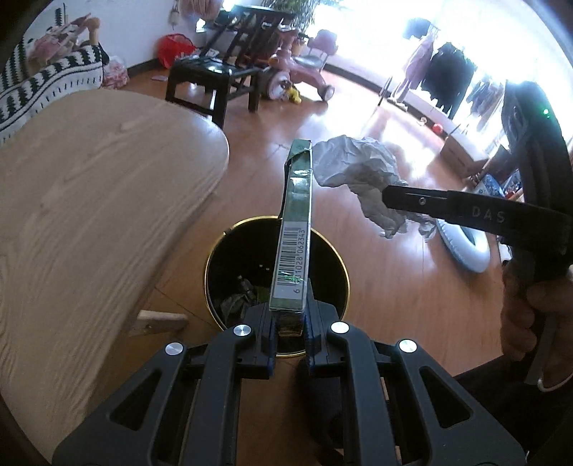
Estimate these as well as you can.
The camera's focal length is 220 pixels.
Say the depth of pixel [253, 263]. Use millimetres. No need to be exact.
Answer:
520
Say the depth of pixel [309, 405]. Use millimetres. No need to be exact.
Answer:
389
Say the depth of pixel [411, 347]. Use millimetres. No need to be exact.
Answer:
61
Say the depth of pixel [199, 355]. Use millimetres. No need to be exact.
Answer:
68
